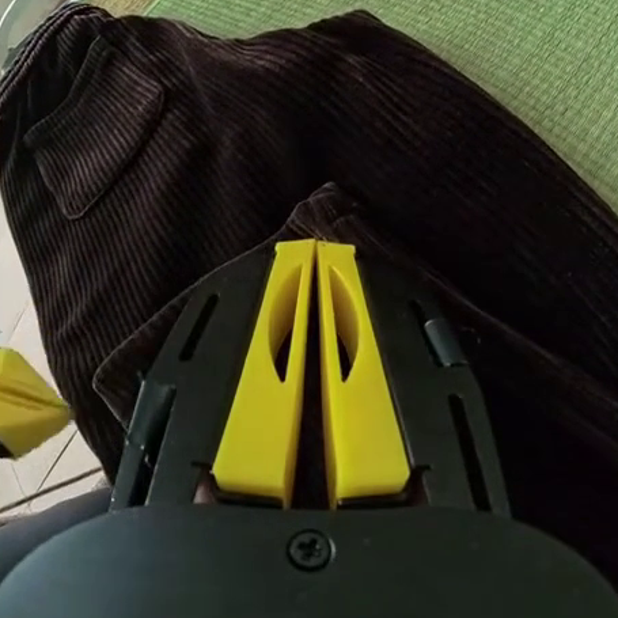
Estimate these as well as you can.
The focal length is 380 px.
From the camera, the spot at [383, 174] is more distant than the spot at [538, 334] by 1.6in.
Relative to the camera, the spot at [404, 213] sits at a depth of 8.8in.
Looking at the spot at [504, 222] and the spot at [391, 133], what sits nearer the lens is the spot at [504, 222].
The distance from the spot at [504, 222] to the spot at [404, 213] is 2.4in.
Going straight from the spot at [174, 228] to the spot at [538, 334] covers 10.9in.
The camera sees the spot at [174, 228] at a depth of 12.0in.
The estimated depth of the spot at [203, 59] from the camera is 12.0in.
